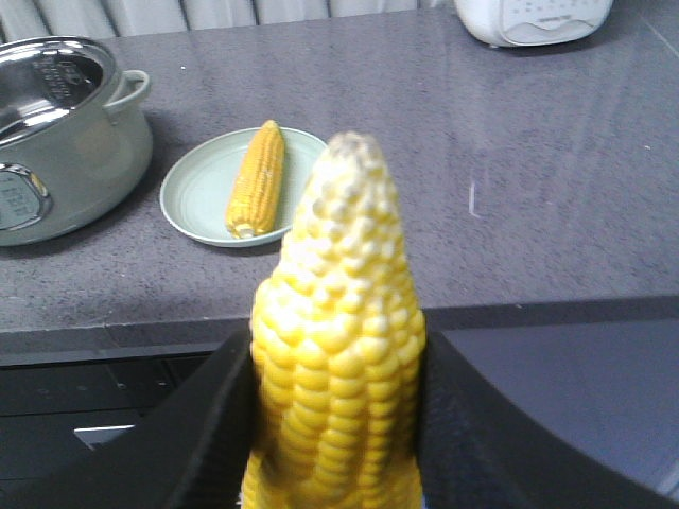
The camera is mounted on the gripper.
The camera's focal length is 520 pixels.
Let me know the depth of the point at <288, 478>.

111 mm

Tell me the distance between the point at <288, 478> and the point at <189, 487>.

53 mm

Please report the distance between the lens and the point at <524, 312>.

470 mm

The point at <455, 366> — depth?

99 mm

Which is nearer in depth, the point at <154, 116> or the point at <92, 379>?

The point at <92, 379>

